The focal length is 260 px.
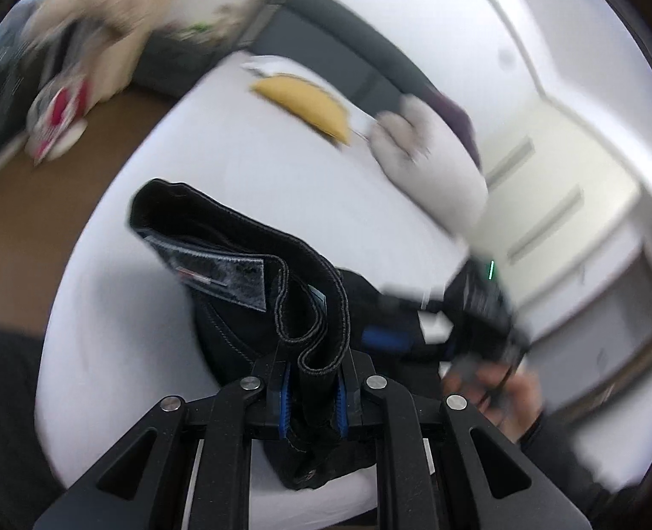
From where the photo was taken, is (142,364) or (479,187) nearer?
(142,364)

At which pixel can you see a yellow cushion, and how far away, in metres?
(308, 105), 0.918 metres

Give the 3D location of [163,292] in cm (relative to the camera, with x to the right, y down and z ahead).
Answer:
(-18.2, 3.1, 25.5)

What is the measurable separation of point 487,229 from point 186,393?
3.07 metres

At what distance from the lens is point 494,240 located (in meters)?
2.46

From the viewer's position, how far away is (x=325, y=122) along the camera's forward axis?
963 mm

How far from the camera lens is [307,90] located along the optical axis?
96.5 centimetres

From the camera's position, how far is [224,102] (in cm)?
66.8

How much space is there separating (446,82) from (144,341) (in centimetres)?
266.3

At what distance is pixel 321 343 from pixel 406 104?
1.68m

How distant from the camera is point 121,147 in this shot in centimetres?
89.4

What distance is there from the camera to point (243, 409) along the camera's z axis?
6.5 centimetres

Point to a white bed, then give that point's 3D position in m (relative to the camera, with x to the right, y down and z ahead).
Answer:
(278, 182), at (-0.106, -0.187, 0.571)

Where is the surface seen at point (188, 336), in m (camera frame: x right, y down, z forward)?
(-0.147, 0.077, 0.249)

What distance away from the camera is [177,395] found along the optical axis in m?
0.20

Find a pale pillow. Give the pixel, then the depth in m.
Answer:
(431, 161), 1.096 m

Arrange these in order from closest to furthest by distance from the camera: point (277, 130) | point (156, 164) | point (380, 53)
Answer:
1. point (156, 164)
2. point (277, 130)
3. point (380, 53)

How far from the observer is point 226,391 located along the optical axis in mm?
71

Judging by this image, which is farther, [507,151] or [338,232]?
[507,151]

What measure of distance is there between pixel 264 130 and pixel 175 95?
1.17 metres
